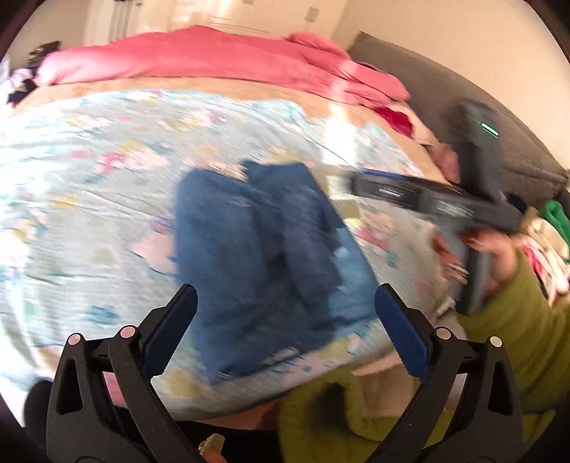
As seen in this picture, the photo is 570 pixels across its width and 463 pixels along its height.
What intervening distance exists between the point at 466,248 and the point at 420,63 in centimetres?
171.7

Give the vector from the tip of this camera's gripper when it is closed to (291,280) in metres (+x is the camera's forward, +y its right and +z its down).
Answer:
(0.070, 0.006, 0.014)

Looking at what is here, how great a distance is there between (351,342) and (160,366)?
0.195 m

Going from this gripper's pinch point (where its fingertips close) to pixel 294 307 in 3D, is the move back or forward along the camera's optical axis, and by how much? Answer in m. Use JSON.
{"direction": "forward", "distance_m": 0.055}

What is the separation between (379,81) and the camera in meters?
0.927

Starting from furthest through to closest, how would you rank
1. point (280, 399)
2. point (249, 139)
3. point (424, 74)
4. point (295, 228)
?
1. point (424, 74)
2. point (249, 139)
3. point (295, 228)
4. point (280, 399)

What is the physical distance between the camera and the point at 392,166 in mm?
499

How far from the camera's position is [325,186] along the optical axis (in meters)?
0.327

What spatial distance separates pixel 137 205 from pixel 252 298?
16.1cm

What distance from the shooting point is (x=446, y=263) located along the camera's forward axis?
0.561 ft

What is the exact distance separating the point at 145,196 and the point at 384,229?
12.75 inches

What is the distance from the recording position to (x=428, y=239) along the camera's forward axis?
0.331 metres

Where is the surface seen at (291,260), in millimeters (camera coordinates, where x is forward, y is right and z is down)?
(211, 7, 32)

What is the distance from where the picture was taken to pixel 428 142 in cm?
95.1

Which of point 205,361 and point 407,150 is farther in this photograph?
point 407,150

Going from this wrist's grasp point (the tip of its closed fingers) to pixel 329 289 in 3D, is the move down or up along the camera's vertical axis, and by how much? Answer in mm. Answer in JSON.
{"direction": "down", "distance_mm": 27}

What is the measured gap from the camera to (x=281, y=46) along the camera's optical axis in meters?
0.842

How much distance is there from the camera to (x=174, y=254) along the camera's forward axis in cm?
17.5

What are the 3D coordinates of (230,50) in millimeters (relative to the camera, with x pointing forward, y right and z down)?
(571, -190, -625)

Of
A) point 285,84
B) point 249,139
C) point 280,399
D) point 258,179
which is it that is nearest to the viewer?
point 280,399

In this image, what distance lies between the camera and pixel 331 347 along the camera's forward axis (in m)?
0.190

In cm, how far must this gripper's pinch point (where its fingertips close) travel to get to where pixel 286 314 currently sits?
6.2

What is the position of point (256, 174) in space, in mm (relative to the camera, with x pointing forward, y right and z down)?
(275, -36, -68)

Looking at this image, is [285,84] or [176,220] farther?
[285,84]

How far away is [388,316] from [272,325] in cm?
10.5

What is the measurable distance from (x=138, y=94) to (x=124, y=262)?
0.452 m

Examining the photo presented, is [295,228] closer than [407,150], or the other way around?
[295,228]
